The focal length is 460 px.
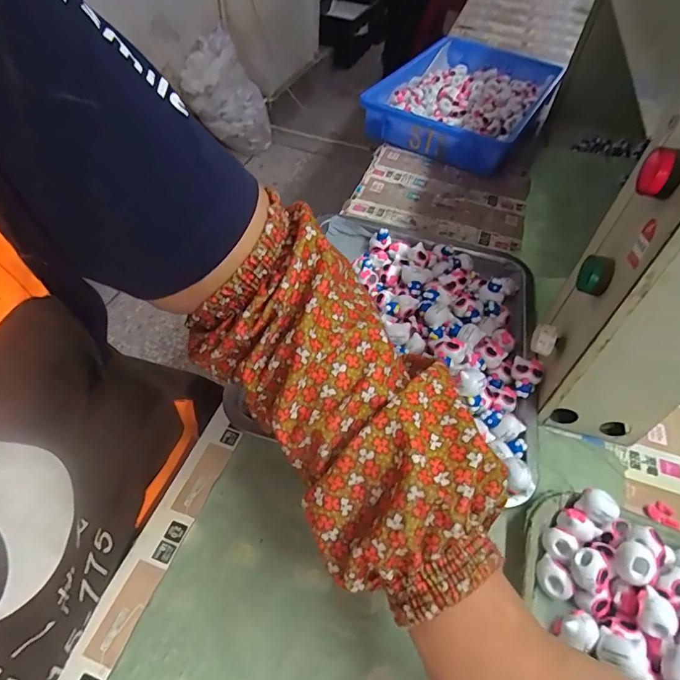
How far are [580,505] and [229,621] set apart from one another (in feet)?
0.844

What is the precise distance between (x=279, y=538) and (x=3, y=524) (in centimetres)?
17.4

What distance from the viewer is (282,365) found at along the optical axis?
25.1 centimetres

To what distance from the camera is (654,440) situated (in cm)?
41.1

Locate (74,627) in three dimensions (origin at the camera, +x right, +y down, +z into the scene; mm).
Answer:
(-156, 169, 270)

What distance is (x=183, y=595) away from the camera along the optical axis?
30.6 centimetres

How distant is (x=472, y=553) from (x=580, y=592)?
136mm

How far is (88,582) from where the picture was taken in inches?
11.27

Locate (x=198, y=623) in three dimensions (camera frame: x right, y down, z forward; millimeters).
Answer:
(-91, 182, 296)

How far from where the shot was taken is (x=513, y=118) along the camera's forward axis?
742 millimetres

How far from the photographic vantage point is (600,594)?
11.76 inches

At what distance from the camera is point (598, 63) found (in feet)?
1.892

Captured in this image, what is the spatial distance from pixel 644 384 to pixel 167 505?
36.9 centimetres

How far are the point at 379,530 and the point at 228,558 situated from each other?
0.160m

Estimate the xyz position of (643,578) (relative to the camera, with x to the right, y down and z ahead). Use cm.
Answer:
(19.3, 15.1, 29.6)

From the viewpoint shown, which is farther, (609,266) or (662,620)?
(609,266)

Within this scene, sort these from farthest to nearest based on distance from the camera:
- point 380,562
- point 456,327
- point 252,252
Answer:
point 456,327 → point 252,252 → point 380,562

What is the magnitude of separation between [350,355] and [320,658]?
194 mm

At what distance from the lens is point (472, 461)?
8.73 inches

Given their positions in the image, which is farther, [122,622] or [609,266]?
[609,266]

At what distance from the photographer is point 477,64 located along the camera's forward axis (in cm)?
94.6

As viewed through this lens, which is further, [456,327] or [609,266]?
[456,327]

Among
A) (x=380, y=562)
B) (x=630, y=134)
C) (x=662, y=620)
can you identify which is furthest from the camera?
(x=630, y=134)
